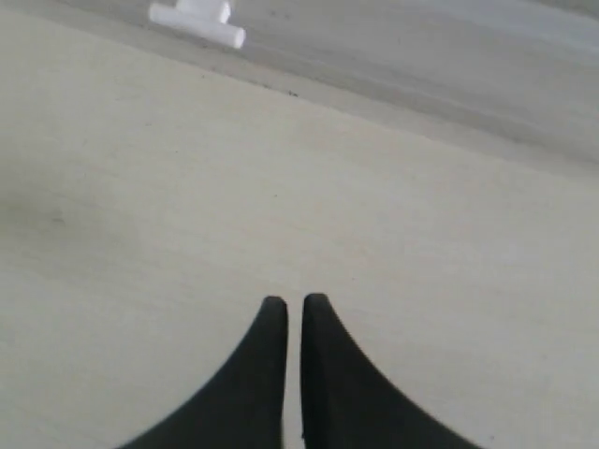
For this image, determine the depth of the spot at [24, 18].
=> 7.2 inches
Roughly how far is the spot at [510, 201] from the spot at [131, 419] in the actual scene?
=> 6.0 inches
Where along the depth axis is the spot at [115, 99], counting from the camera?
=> 7.0 inches
